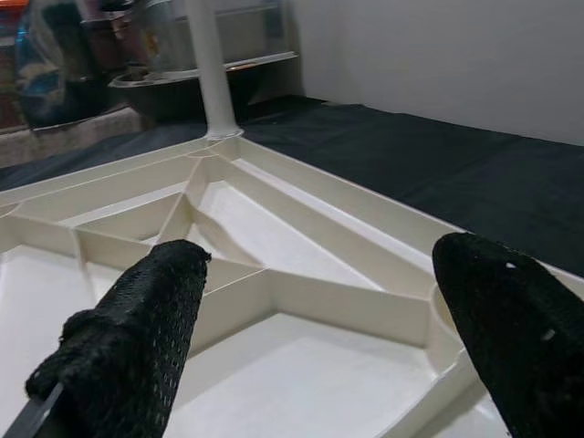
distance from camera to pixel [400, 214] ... 292 millimetres
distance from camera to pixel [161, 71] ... 816 millimetres
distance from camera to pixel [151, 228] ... 352 millimetres
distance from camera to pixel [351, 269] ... 268 millimetres
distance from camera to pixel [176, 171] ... 473 millimetres
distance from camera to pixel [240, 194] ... 407 millimetres
